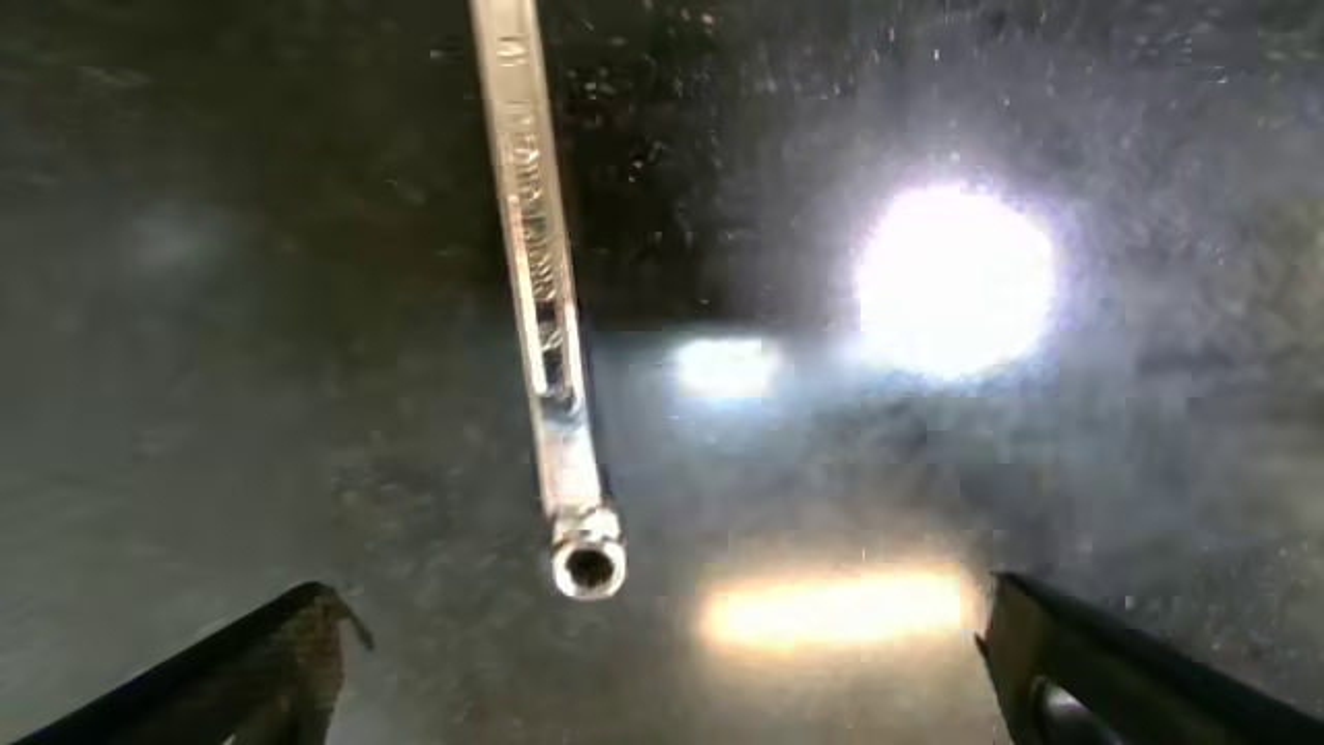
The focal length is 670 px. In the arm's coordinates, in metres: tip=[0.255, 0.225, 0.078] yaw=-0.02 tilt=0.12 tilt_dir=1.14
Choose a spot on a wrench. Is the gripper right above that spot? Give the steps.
Wrench: at (545, 311)
Going straight down, the gripper lands at: (653, 413)
Offset right in the picture ≈ -0.025 m
Offset up in the picture ≈ 0.027 m
Picture right, in the arm's axes = (cos(yaw), sin(yaw)) = (cos(-0.02), sin(-0.02)) = (1.000, -0.020)
Picture up, in the arm's axes = (-sin(yaw), cos(yaw)) = (0.020, 1.000)
Move = offset right × picture right + offset up × picture up = -0.025 × (1.000, -0.020) + 0.027 × (0.020, 1.000) = (-0.024, 0.028) m
New position = tip + move = (0.255, 0.225) + (-0.024, 0.028) = (0.231, 0.253) m
Distance to move = √((-0.024)² + 0.028²) = 0.037 m
Lined up (within 0.02 m)? 0.037 ≥ 0.02, so no
